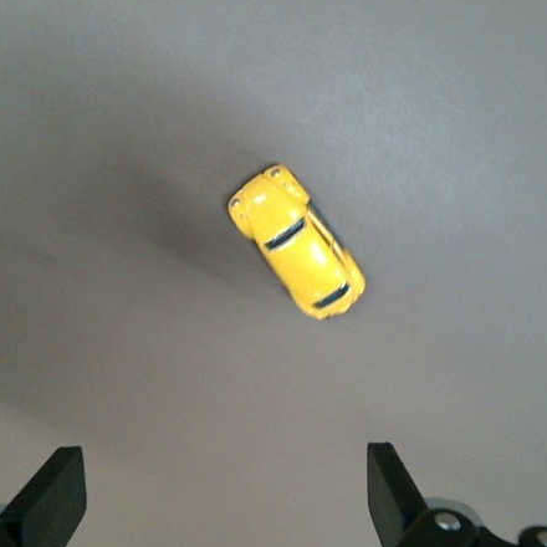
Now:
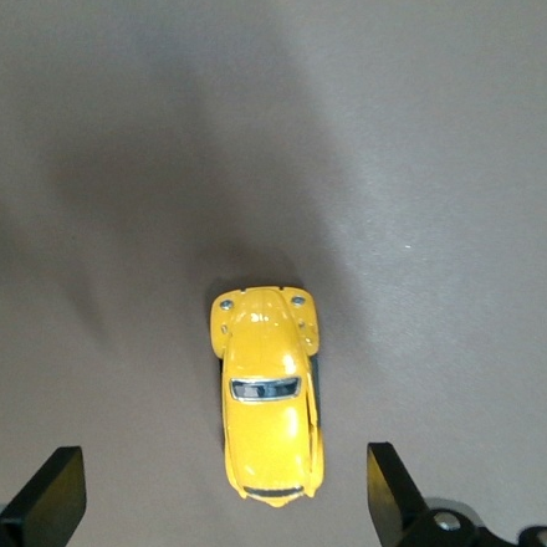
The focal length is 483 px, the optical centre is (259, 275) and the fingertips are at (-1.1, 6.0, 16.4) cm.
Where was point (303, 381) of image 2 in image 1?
[307, 217]
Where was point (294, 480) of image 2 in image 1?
[341, 282]
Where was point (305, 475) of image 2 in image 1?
[347, 278]
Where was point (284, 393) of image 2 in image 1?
[298, 232]
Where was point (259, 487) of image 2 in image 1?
[321, 298]
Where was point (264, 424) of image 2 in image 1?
[298, 257]
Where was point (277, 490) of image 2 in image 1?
[334, 292]
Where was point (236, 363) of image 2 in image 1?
[261, 232]
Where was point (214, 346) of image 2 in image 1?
[243, 231]
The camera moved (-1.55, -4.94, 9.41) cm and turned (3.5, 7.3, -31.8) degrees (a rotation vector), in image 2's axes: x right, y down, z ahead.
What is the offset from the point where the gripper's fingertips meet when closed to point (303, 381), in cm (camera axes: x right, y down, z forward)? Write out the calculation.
Same point in image 1: (307, 217)
Lens distortion: small
With the camera's turn undone = (307, 217) rotated by (-3.5, -7.3, 31.8) degrees = (263, 263)
Parallax in y = 263 − 381 = -118 px
Pixels from centre = 263 − 275 = -12 px
Depth = (focal length × move down − pixels from centre × move ahead) / parallax = (483 × (-4.94) − (-12) × 9.41) / (-118) = (-2386.02 − (-112.92)) / (-118) = -2273.1 / (-118) = 19.3 cm
Right of the camera = (x − centre x) × depth / focal length = (303 − 259) × 19.3 / 483 = 1.8 cm
Down from the camera = (y − centre y) × depth / focal length = (381 − 275) × 19.3 / 483 = 4.2 cm
From the fingertips = (right, down, depth) − fingertips = (1.8, 4.2, 19.3) − (-1.1, 6.0, 16.4) = (2.9, -1.8, 2.9) cm
Between the fingers? no
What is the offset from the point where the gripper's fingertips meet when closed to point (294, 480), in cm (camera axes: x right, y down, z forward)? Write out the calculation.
Same point in image 1: (341, 282)
Lens distortion: small
With the camera's turn undone = (341, 282) rotated by (-3.5, -7.3, 31.8) degrees = (258, 335)
Parallax in y = 335 − 480 = -145 px
Pixels from centre = 335 − 275 = 60 px
Depth = (focal length × move down − pixels from centre × move ahead) / parallax = (483 × (-4.94) − 60 × 9.41) / (-145) = (-2386.02 − 564.6) / (-145) = -2950.62 / (-145) = 20.3 cm
Right of the camera = (x − centre x) × depth / focal length = (294 − 259) × 20.3 / 483 = 1.5 cm
Down from the camera = (y − centre y) × depth / focal length = (480 − 275) × 20.3 / 483 = 8.6 cm
From the fingertips = (right, down, depth) − fingertips = (1.5, 8.6, 20.3) − (-1.1, 6.0, 16.4) = (2.6, 2.6, 3.9) cm
Between the fingers? no
